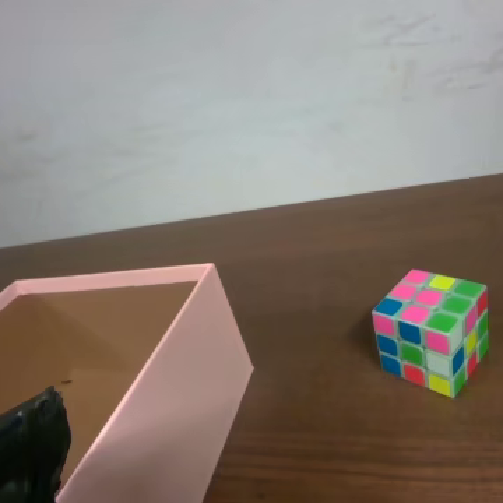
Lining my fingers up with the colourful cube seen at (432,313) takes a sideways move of 92 millimeters to the right.
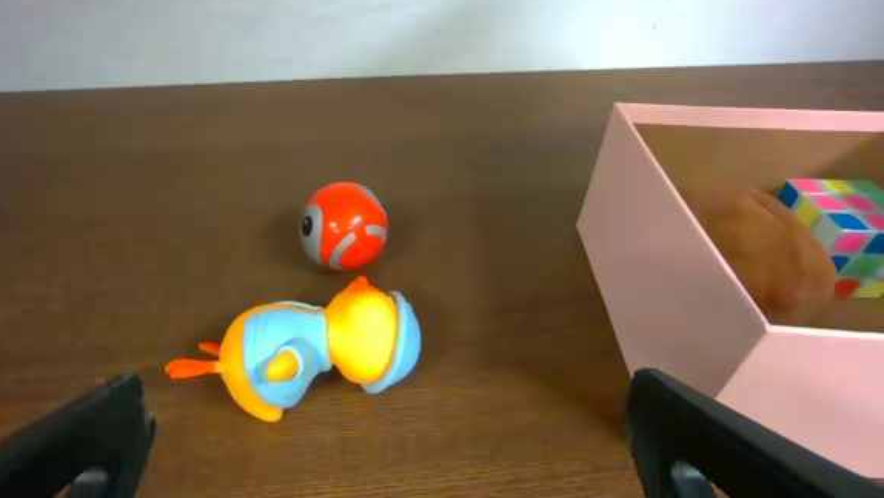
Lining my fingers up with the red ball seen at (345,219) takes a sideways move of 30 millimeters to the left.
